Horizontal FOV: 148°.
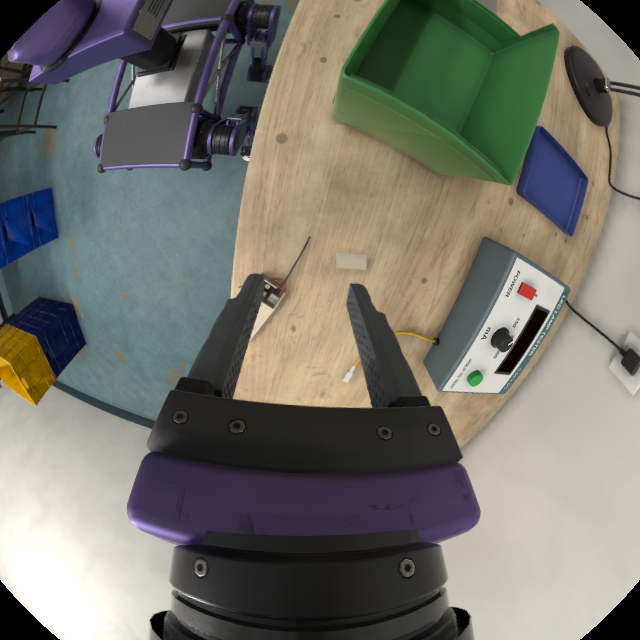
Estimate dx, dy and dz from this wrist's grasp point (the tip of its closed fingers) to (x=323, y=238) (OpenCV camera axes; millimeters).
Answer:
(13, -74, 112)

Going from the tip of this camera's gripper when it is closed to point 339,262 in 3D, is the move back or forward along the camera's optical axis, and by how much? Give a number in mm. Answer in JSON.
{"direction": "forward", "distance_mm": 121}

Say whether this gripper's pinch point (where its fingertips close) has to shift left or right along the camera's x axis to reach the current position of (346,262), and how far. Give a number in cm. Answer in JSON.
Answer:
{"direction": "right", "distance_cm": 4.1}

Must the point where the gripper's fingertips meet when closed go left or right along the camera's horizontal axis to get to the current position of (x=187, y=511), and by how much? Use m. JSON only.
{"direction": "left", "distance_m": 0.016}

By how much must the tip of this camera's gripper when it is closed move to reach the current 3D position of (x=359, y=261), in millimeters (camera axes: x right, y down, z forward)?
(56, -49, 123)

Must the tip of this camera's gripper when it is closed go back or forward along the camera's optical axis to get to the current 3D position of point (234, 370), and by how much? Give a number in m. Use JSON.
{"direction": "back", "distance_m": 0.076}

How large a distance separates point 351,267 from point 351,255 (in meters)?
0.015

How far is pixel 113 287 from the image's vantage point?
3.963ft

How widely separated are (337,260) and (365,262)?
34 mm

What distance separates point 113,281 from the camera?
118.7cm

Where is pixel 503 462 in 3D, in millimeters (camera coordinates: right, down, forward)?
(461, 358, 431)

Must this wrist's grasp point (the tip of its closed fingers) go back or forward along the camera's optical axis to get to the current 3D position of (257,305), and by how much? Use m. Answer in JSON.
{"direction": "back", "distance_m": 0.028}

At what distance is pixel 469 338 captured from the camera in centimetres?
27.7

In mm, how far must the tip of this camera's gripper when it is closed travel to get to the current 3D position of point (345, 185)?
155

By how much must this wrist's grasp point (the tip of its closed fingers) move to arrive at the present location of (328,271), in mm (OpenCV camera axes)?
(20, -39, 134)

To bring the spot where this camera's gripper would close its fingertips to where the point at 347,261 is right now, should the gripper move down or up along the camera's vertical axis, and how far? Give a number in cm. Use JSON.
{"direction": "up", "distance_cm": 4.9}

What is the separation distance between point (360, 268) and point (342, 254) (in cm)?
2.7

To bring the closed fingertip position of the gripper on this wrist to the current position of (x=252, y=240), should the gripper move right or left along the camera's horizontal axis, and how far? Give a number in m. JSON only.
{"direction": "left", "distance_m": 0.070}

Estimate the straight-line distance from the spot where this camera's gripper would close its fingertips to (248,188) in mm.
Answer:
163

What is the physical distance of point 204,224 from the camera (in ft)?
3.538
